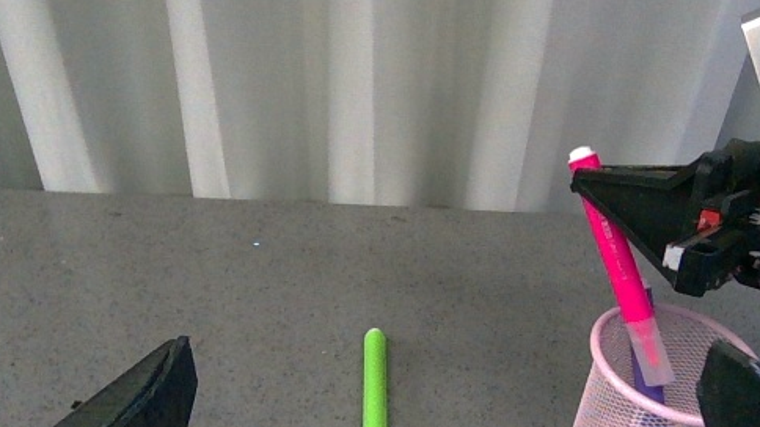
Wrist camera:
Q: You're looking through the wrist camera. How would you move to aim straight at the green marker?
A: 1.5 centimetres left, 23.4 centimetres down.
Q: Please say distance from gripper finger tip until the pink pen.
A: 23.3 centimetres.
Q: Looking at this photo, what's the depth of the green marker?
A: 44.4 centimetres.
